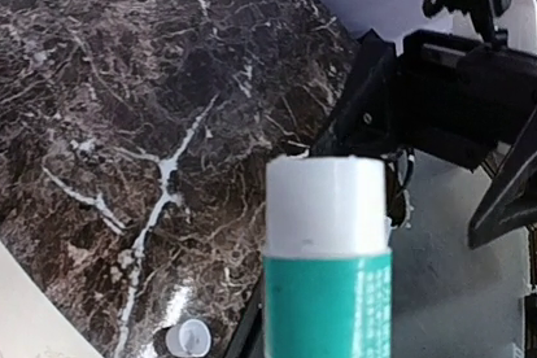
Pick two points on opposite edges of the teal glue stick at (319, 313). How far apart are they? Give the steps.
Real span ≈ 2.2 cm
Edges: (263, 313), (389, 313)
Span in pixels = 389 - 263 = 126 px
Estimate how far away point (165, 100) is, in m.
0.359
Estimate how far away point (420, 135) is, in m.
0.254
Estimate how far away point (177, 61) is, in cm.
38.7
